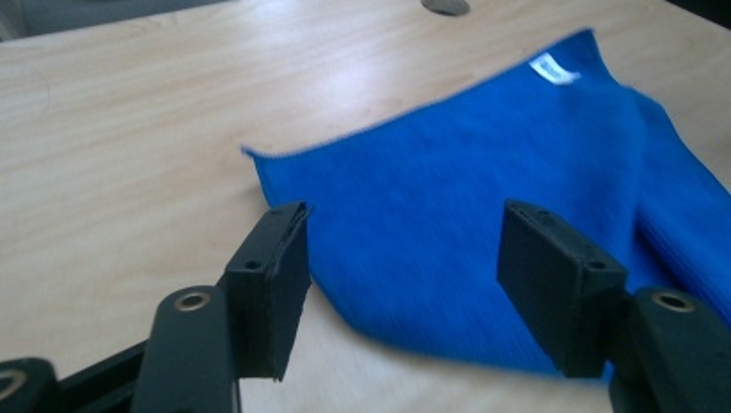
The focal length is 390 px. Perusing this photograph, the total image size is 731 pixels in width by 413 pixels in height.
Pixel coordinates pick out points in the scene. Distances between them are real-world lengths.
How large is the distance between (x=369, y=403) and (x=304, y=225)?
9.6 cm

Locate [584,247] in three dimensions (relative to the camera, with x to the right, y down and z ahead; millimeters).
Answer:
(44, 8, 77)

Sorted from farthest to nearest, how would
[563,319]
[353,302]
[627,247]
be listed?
[627,247] → [353,302] → [563,319]

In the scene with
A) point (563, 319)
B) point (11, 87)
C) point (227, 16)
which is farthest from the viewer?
point (227, 16)

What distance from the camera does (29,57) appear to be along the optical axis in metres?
0.268

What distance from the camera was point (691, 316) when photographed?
61 millimetres

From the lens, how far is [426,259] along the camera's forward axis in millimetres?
194

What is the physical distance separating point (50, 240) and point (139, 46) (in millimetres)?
173

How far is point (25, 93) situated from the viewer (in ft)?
0.803

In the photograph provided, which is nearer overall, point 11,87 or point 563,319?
point 563,319

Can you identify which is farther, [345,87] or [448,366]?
[345,87]

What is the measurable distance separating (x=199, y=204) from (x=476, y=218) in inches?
5.89

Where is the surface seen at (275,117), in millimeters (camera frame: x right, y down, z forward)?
(-59, -58, 252)

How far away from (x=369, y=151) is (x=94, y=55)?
0.708 feet

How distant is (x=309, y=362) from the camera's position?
16.0cm

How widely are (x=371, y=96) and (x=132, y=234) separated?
17.4 centimetres

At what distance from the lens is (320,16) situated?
1.116 feet

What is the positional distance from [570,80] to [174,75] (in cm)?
29.9

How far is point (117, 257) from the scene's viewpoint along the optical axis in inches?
7.12

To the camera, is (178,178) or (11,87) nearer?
(178,178)

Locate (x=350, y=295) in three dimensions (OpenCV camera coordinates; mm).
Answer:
(-7, 41, 179)

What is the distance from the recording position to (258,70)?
0.927 ft

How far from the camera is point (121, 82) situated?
26.0 cm
